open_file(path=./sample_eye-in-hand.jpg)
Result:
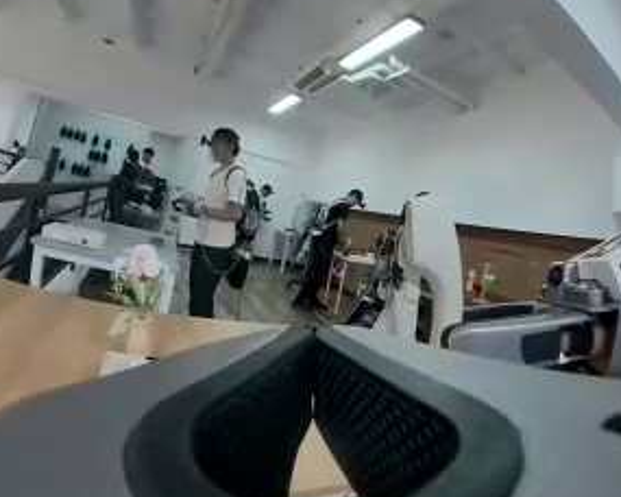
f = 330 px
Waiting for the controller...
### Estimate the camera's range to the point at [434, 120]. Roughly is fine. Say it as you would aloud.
three hundred eighty-eight centimetres

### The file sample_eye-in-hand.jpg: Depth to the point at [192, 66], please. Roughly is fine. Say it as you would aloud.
five hundred thirty-six centimetres

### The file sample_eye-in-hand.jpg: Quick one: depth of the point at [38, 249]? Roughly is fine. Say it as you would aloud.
one hundred forty-two centimetres

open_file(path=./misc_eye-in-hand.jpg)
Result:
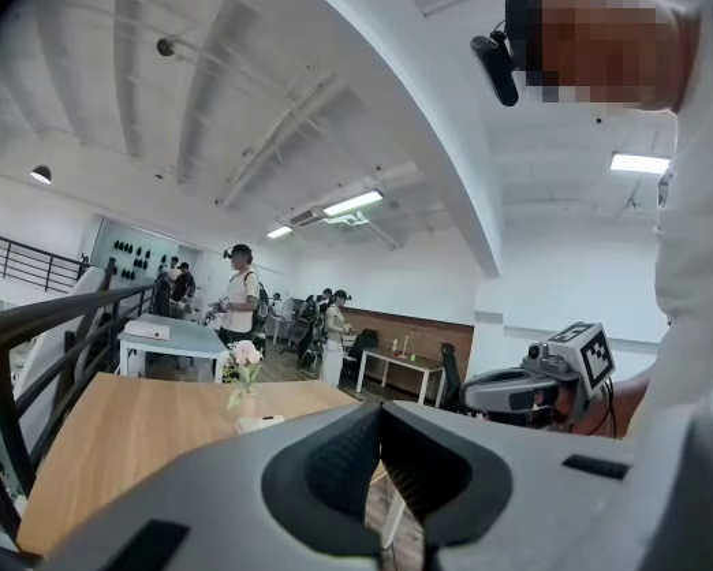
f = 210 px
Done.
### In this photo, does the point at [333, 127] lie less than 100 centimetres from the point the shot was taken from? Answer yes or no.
no

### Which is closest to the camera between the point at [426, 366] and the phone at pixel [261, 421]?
the phone at pixel [261, 421]

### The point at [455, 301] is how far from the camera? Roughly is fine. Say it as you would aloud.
three hundred fourteen centimetres

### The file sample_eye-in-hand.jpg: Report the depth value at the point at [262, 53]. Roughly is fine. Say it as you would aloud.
four hundred thirty-eight centimetres

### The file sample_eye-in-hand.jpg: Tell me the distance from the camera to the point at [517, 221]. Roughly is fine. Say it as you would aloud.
two hundred ninety-four centimetres

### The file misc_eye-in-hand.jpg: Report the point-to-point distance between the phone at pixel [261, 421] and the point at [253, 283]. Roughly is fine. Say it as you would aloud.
one hundred fifty-eight centimetres

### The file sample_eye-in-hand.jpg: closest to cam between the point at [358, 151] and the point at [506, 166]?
the point at [506, 166]

